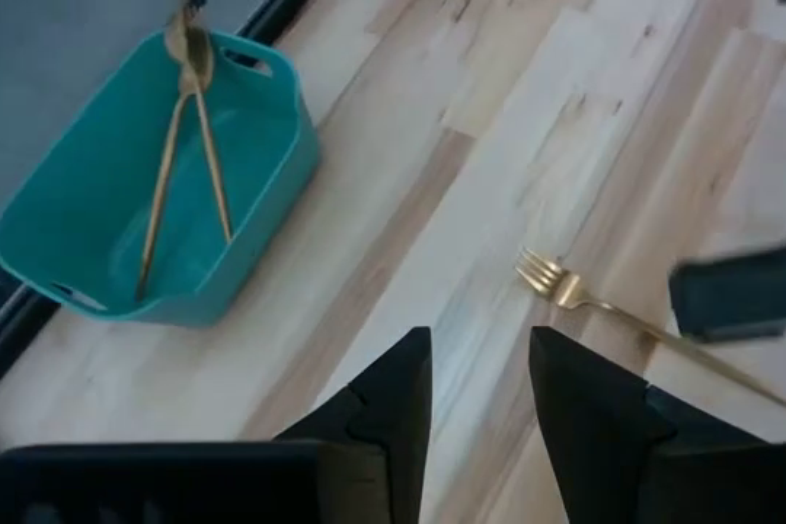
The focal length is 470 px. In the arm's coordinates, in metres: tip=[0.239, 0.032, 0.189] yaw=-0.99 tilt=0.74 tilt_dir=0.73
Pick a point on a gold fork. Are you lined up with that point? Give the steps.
Gold fork: at (580, 299)
Going straight down, the gripper lands at: (500, 415)
Error right in the image ≈ 0.055 m
Error up in the image ≈ 0.074 m
Image right, in the arm's axes = (cos(yaw), sin(yaw)) = (cos(-0.99), sin(-0.99)) = (0.549, -0.836)
Image up, in the arm's axes = (-sin(yaw), cos(yaw)) = (0.836, 0.549)
Move = error right * image right + error up * image up = 0.055 * (0.549, -0.836) + 0.074 * (0.836, 0.549) = (0.092, -0.005) m
New position = tip + move = (0.239, 0.032) + (0.092, -0.005) = (0.331, 0.027) m
Distance to move = sqrt(0.092^2 + (-0.005)^2) = 0.092 m
Lined up (within 0.02 m)? 0.092 >= 0.02, so no
